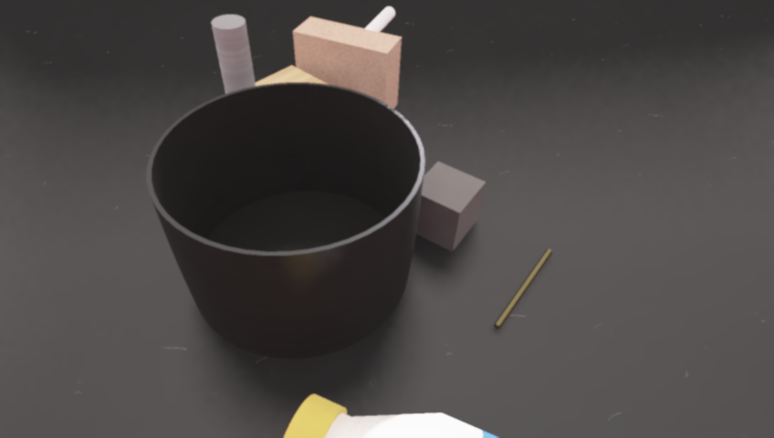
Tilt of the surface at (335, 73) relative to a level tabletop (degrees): 90
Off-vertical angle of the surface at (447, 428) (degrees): 54
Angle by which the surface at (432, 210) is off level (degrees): 90
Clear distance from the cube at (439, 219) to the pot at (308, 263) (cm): 0.5
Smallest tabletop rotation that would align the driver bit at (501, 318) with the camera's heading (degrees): 34
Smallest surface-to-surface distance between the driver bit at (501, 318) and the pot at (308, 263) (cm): 4.9
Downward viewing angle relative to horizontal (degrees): 45
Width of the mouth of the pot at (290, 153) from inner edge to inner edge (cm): 11.8
